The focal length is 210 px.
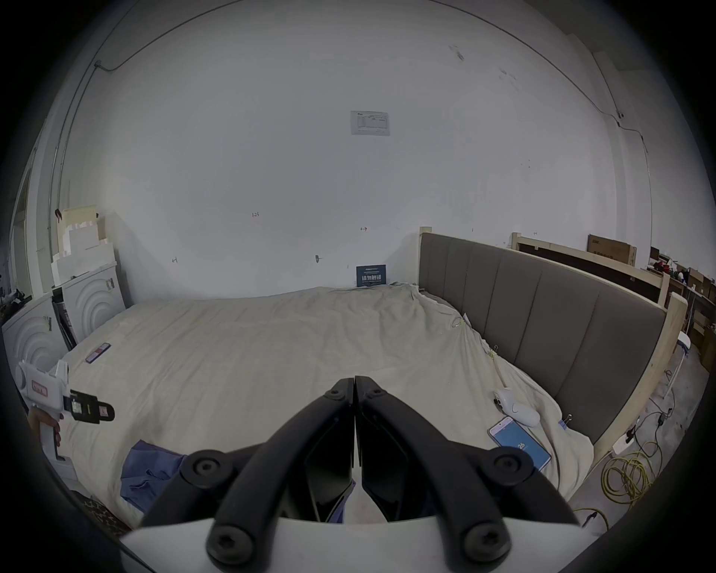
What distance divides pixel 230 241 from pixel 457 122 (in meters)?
1.627

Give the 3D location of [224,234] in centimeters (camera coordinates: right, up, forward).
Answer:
(-78.9, 30.9, 106.3)

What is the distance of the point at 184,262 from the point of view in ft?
3.489

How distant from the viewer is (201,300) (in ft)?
3.497

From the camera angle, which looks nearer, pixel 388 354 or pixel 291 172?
pixel 388 354

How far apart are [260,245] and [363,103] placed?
3.419ft

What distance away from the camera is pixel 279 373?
525mm

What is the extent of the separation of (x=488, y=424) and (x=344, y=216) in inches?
44.05

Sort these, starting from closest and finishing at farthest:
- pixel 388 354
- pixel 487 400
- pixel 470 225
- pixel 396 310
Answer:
pixel 487 400 < pixel 388 354 < pixel 396 310 < pixel 470 225

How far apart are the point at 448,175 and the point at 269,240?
45.43 inches

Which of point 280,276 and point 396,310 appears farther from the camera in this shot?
point 280,276

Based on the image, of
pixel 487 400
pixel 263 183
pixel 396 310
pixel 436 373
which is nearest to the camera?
pixel 487 400

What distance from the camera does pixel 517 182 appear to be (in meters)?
1.189

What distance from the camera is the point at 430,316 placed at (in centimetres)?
76.7

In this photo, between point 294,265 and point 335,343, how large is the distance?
2.229 feet

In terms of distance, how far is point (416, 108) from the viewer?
973mm

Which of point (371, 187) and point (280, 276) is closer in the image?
point (371, 187)

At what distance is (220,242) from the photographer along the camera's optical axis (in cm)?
107.3

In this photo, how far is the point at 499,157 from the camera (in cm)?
111.7

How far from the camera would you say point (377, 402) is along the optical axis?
78 mm

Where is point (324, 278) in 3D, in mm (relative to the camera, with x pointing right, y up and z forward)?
(-201, 50, 1233)

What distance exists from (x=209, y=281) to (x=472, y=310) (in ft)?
4.665

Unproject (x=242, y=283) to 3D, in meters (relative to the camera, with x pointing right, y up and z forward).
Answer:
(-0.704, 0.020, 1.166)
